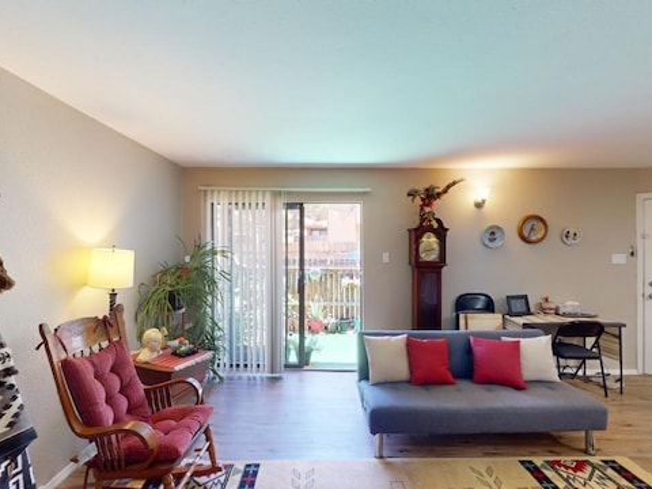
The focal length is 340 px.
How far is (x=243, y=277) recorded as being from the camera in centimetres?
390

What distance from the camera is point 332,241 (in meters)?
4.14

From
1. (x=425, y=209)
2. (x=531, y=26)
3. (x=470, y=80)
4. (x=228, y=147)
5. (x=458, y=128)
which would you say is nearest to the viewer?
(x=531, y=26)

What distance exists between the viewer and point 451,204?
4039mm

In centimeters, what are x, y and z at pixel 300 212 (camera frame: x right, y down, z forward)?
(-31, -39, 408)

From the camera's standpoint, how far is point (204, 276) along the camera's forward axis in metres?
3.55

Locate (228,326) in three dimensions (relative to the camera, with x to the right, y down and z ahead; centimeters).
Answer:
(-113, 95, 387)

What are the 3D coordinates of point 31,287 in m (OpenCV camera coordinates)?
(-1.68, 0.24, 1.89)

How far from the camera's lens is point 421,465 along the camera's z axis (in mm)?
2262

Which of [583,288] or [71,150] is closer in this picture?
[71,150]

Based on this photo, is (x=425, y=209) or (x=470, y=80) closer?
(x=470, y=80)

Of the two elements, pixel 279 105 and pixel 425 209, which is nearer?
pixel 279 105

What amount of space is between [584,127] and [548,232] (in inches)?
67.3

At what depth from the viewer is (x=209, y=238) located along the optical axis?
3.94 m

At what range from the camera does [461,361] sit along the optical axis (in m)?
2.88

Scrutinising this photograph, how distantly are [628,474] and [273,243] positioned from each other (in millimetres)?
3433

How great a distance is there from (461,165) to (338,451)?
10.4 ft

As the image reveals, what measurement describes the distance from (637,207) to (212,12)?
4887 mm

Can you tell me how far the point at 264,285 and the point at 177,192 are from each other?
4.81ft

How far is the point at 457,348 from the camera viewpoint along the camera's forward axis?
2.90 metres

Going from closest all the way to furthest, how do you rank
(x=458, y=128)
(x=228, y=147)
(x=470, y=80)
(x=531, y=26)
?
(x=531, y=26)
(x=470, y=80)
(x=458, y=128)
(x=228, y=147)

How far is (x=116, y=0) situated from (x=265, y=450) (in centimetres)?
271

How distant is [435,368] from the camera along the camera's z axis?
2673 mm
